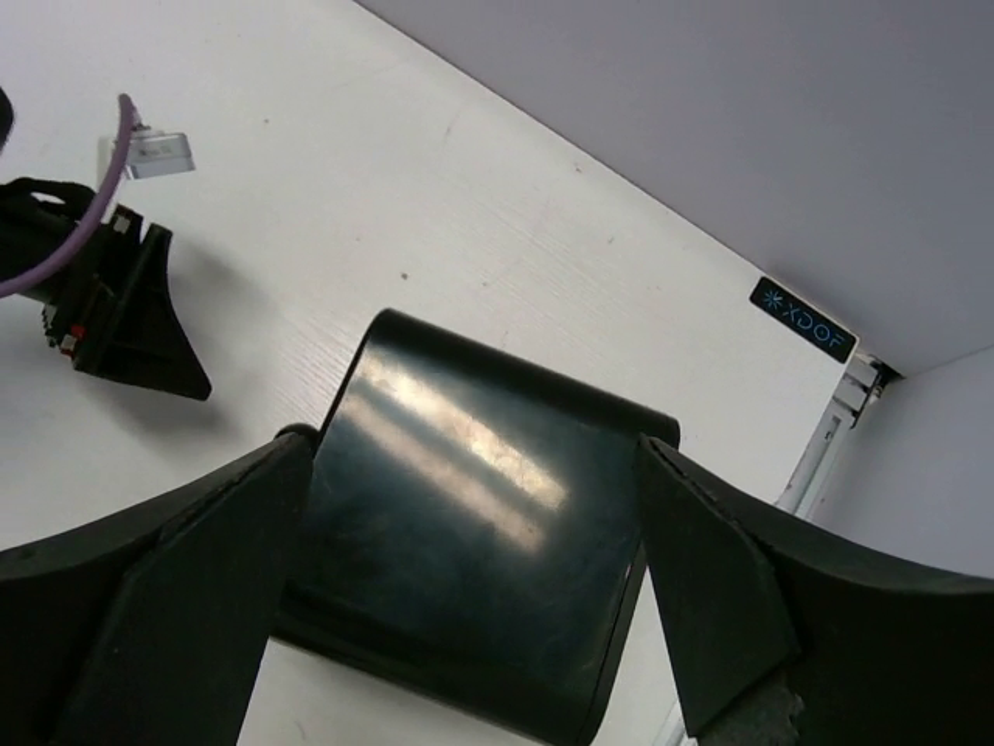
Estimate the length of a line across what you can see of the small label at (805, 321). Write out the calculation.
True size ≈ 11.1 cm
Endpoints: (754, 286), (851, 352)
Apparent size = √((851 - 754)² + (352 - 286)²) = 117 px
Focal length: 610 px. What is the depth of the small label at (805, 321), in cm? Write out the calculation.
Depth = focal length × true size / apparent size = 610 × 11.1 / 117 = 57.9 cm
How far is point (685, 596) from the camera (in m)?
0.111
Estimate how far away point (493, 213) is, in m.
0.579
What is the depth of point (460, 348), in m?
0.350
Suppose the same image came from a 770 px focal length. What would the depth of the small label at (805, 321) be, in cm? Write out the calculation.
Depth = focal length × true size / apparent size = 770 × 11.1 / 117 = 73.1 cm
